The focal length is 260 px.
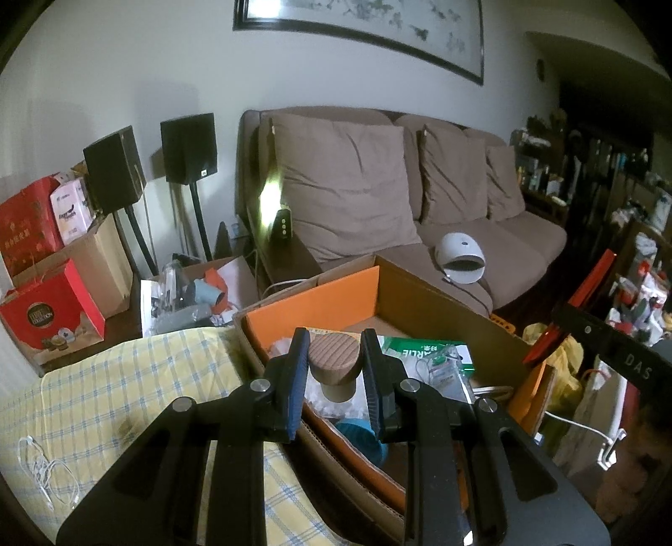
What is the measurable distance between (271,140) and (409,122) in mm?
658

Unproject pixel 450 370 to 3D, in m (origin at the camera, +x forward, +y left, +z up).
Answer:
(0.249, -0.128, -0.109)

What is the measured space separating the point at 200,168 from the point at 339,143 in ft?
1.562

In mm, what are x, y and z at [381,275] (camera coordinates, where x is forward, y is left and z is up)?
(421, -78, -8)

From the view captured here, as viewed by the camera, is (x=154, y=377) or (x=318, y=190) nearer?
(x=154, y=377)

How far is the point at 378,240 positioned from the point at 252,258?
0.427 meters

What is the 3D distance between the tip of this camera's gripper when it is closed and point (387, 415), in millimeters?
65

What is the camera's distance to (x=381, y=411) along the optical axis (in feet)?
0.227

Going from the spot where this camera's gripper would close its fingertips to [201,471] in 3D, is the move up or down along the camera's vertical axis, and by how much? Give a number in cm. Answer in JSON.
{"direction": "down", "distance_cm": 2.1}

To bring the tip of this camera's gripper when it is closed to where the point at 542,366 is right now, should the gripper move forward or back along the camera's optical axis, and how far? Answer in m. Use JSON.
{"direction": "forward", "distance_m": 0.074}

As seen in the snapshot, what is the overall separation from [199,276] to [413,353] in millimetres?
628

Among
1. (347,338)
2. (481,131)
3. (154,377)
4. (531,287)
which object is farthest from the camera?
(481,131)

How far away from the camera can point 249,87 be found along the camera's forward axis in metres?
0.793

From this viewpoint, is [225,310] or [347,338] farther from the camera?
[225,310]

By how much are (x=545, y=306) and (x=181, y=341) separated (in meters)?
1.804

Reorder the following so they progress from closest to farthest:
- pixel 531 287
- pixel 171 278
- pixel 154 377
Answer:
pixel 154 377
pixel 171 278
pixel 531 287

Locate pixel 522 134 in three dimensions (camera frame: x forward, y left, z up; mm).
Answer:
(1732, -1805, 1305)

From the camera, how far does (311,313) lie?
0.360 metres

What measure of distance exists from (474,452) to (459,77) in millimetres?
1907

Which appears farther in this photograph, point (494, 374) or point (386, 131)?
point (386, 131)

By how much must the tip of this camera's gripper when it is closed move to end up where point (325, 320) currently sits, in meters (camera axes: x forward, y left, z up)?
(0.252, 0.013, -0.039)

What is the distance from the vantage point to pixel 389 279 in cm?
41.1

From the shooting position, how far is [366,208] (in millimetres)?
866

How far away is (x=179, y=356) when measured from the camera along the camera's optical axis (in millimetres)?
300

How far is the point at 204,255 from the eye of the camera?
1.037 m

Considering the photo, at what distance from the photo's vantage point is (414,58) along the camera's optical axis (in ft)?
3.309

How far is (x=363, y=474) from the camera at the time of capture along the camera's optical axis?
0.145m
